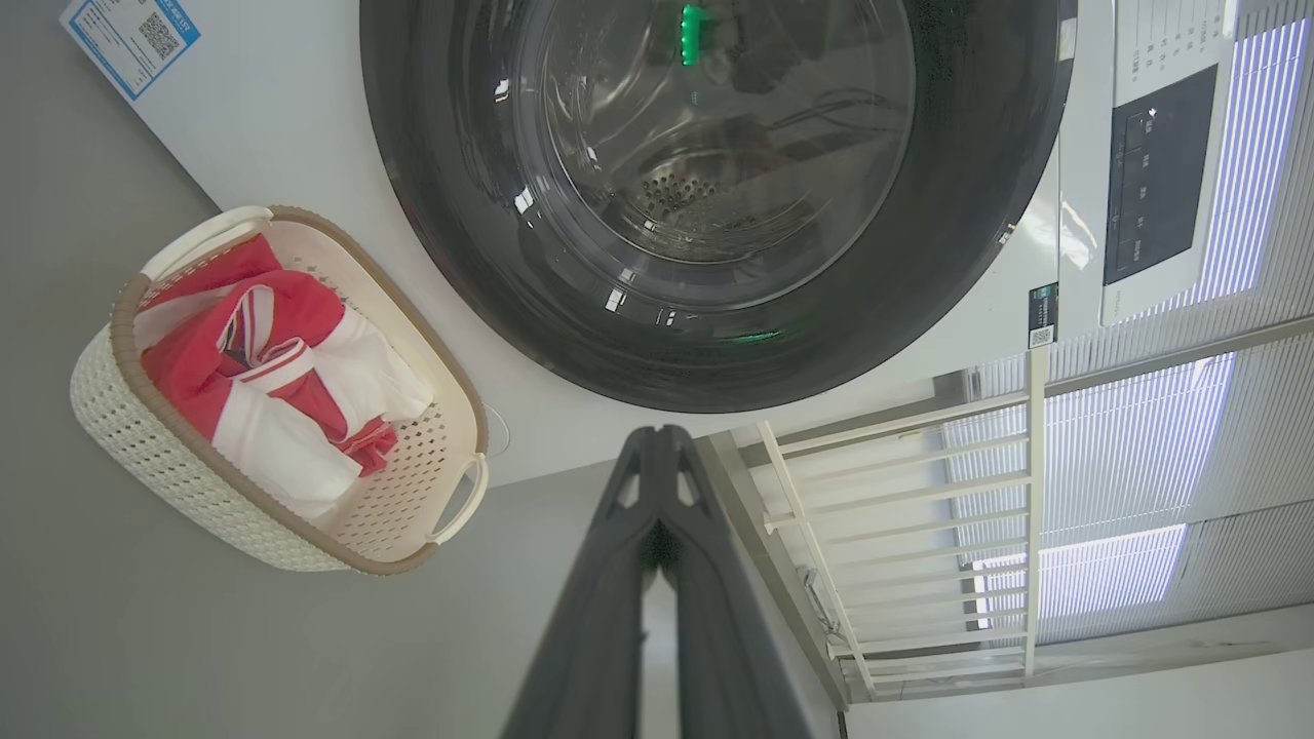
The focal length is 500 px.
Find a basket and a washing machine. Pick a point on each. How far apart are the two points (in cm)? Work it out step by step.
Basket: at (376, 535), depth ≈ 47.5 cm
Washing machine: at (727, 211), depth ≈ 44.8 cm
Difference in the image plane ≈ 44.8 cm
Depth difference = 47.5 - 44.8 = 2.7 cm
Total distance = sqrt(difference in the image plane^2 + depth difference^2) = sqrt(44.8^2 + 2.7^2) = 44.9 cm
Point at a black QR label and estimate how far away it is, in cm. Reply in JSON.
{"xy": [157, 34], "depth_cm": 37.1}
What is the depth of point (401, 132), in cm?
37.2
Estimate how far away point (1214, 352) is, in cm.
143.4
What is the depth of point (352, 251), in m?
0.459
